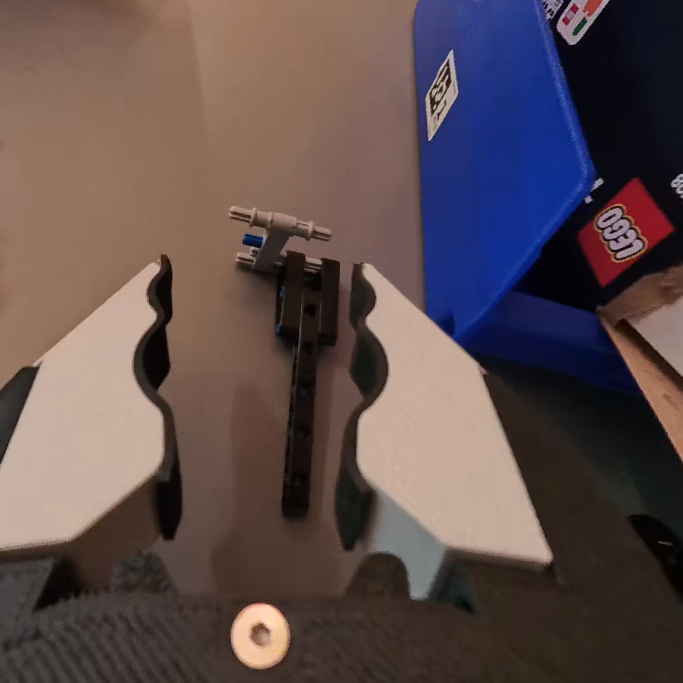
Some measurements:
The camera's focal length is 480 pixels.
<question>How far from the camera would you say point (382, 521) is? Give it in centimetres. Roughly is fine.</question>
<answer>~7 cm</answer>
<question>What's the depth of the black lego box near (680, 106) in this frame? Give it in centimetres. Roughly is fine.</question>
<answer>~18 cm</answer>
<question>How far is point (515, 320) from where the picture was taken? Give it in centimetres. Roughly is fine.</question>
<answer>~18 cm</answer>
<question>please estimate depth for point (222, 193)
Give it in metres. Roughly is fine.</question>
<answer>~0.22 m</answer>
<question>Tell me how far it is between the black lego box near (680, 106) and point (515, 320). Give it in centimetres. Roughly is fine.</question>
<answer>~9 cm</answer>
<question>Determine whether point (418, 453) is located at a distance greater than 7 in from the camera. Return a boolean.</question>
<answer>false</answer>
